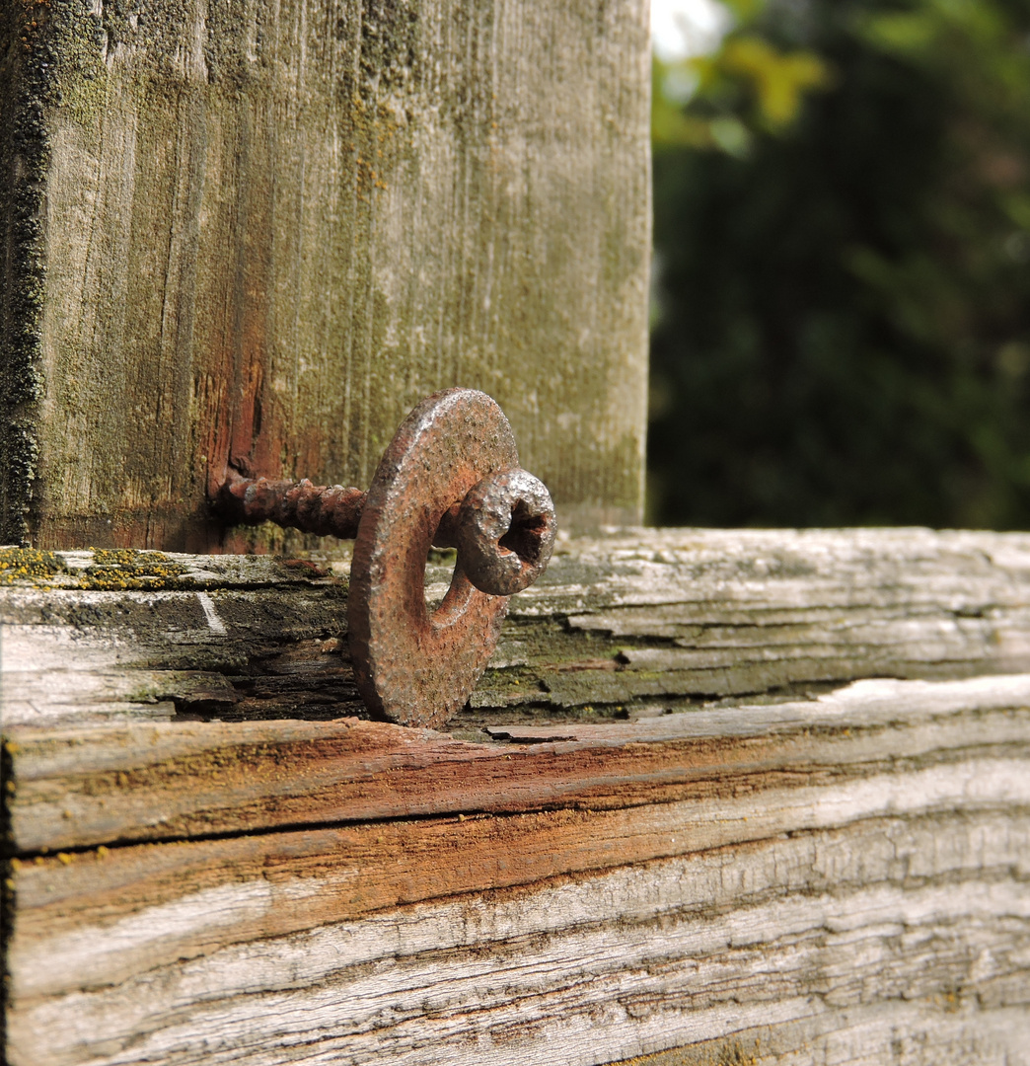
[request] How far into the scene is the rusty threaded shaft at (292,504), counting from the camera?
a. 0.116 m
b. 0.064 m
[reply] a
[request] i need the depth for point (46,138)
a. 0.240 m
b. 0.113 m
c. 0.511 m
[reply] b
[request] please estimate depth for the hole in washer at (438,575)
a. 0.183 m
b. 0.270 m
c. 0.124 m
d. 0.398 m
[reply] c
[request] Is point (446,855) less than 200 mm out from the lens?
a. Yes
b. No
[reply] a
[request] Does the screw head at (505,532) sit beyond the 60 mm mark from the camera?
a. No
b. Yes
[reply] b
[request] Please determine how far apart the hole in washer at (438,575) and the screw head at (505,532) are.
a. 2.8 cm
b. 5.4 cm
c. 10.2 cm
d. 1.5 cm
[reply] d
